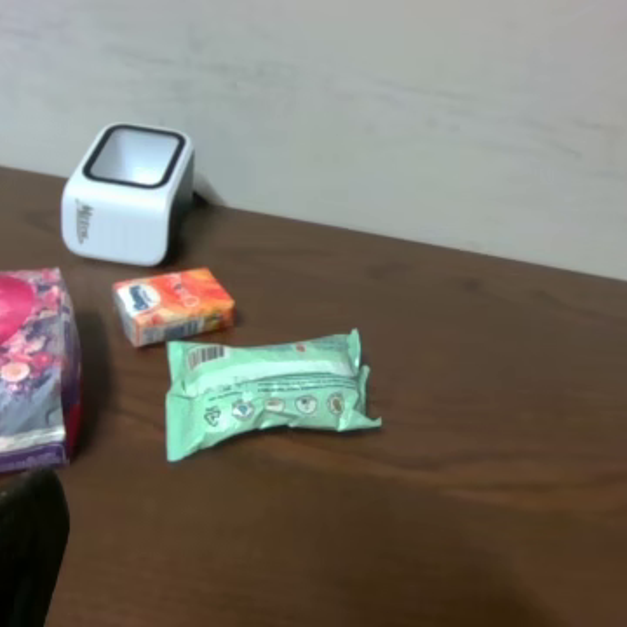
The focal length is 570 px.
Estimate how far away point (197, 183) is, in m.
0.61
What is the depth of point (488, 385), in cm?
41.2
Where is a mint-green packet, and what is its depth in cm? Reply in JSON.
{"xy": [253, 389], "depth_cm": 32.1}
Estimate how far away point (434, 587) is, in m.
0.27
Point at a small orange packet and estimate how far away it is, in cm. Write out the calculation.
Location: (176, 305)
Edges: (121, 315), (228, 295)
Apparent span = sqrt((228 - 121)^2 + (315 - 295)^2) = 109 px
True span: about 7.5 cm
Distance = focal length * true span / apparent span = 570 * 7.5 / 109 = 39.2 cm
